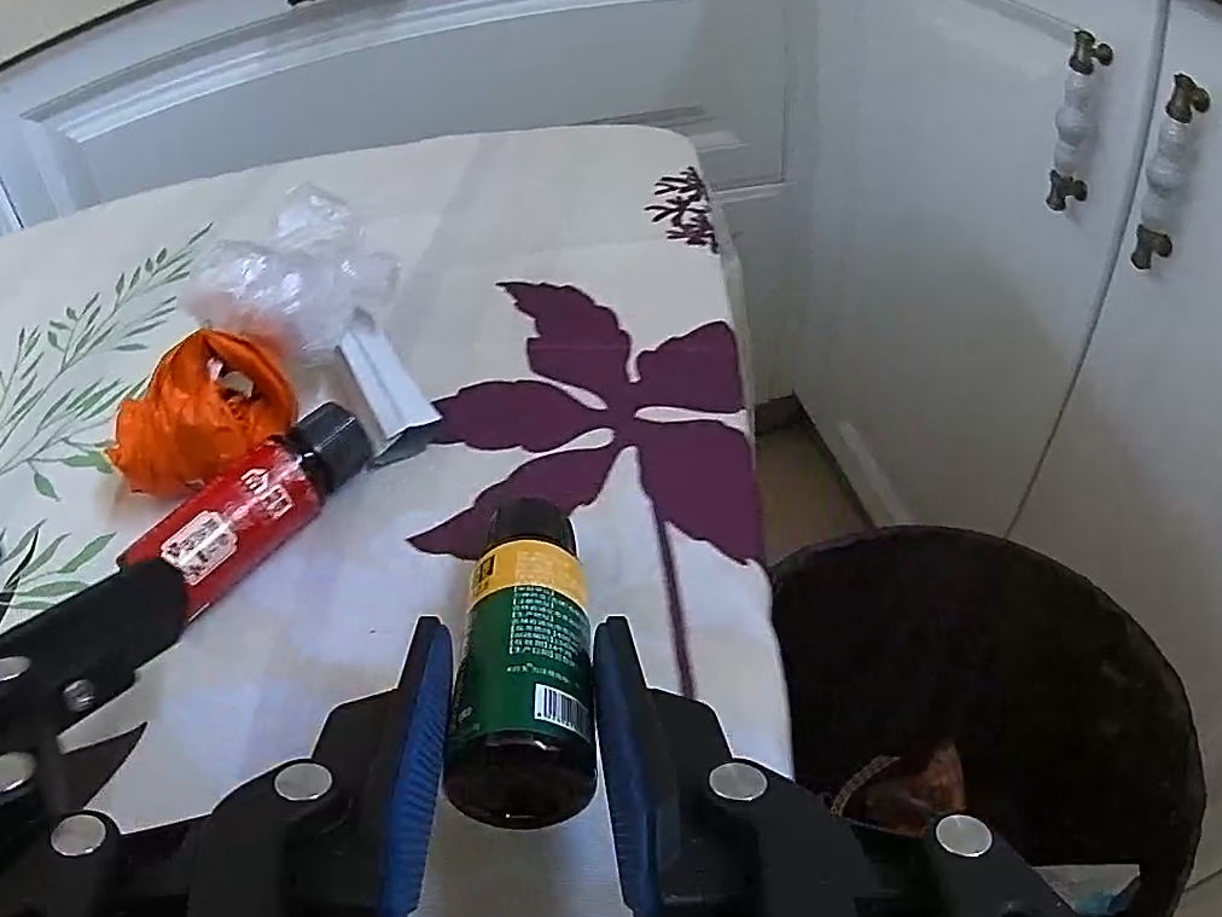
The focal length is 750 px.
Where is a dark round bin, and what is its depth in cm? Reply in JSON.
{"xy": [982, 706], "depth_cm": 36.9}
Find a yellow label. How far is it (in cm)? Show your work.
Position in the image: (528, 568)
Edge pixels: (472, 574), (582, 575)
Size in pixels = √((582 − 472)² + (575 − 574)²) = 110 px
True size ≈ 2.0 cm
Depth = focal length × true size / size in pixels = 750 × 2.0 / 110 = 13.6 cm
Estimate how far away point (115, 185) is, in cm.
59.1
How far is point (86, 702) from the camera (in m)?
0.097
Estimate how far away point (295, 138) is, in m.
0.601
